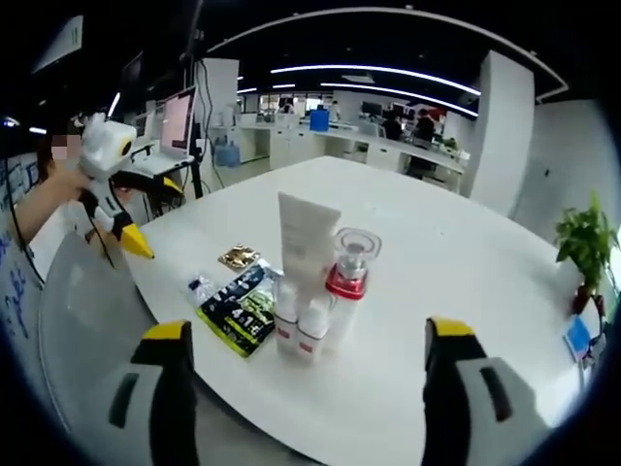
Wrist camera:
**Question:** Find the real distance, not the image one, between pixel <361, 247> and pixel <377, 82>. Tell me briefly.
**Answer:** It comes to 5.6 m.

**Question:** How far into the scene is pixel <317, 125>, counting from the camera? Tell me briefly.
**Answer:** The camera is 2.6 m from pixel <317, 125>.

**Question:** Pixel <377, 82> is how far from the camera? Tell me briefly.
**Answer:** Estimated at 3.9 m.

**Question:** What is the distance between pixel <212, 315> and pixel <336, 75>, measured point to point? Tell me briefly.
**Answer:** Best guess: 5.8 m.

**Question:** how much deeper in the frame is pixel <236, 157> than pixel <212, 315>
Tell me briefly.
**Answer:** Something like 2.9 m.

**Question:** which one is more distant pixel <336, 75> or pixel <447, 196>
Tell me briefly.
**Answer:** Pixel <336, 75> is the farther one.

